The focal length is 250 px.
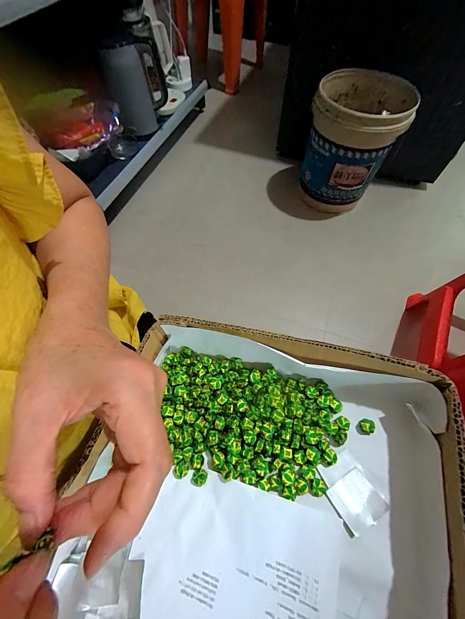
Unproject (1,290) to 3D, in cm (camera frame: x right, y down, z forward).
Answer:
(-13.4, -1.1, 14.7)

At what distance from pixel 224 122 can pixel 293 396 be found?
143.1 centimetres

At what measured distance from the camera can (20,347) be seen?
0.501 ft

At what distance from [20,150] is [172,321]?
176mm

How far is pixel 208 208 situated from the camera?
0.96 meters

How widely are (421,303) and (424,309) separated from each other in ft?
0.06

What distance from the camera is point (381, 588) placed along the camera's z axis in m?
0.18

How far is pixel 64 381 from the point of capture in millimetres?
128

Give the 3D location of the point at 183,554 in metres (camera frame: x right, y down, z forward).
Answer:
(-0.041, 0.205, 0.211)

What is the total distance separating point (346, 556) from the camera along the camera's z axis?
0.637 ft

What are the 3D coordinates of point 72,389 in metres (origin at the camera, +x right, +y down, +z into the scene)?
(-0.080, 0.040, 0.127)

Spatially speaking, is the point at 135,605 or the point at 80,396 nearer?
the point at 80,396

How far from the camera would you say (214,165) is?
3.422 feet

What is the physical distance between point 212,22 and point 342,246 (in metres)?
1.48

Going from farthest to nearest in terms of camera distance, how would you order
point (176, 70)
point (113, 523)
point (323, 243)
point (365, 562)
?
point (176, 70) → point (323, 243) → point (365, 562) → point (113, 523)

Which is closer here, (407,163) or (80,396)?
(80,396)

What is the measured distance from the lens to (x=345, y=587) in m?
0.19

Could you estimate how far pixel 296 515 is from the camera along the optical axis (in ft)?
0.68

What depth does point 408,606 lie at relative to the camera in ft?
0.58

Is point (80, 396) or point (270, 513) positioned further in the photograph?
point (270, 513)

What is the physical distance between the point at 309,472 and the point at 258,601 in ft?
0.31

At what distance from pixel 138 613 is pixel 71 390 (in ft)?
0.68

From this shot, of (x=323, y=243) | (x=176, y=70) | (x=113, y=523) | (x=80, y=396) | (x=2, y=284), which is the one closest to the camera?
(x=113, y=523)
